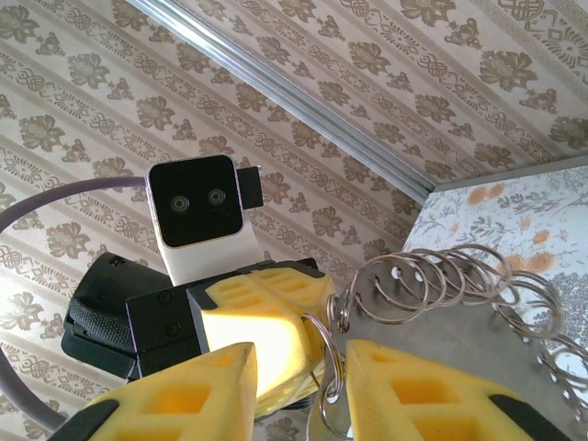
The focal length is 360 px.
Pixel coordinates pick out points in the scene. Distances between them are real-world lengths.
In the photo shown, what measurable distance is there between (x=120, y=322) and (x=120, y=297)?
16mm

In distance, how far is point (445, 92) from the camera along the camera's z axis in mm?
531

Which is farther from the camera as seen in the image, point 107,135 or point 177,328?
point 107,135

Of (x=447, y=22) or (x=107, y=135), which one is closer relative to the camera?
(x=447, y=22)

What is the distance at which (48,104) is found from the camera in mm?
635

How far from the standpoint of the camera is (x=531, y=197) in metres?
0.509

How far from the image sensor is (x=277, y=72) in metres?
0.715

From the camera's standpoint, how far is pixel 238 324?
0.369ft

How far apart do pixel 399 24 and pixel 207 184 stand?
1.346 feet

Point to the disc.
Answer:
(441, 322)

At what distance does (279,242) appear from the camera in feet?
2.436

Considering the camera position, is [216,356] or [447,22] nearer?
[216,356]

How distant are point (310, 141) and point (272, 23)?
0.810 feet

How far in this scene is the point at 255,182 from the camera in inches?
7.50

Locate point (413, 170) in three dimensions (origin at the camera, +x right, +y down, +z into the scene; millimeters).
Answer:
(260, -110, 794)

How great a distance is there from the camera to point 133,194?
67.1cm

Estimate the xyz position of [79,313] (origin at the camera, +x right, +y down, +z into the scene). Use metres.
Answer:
(-0.131, 0.056, 0.214)

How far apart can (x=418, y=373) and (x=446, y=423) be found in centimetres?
1.3
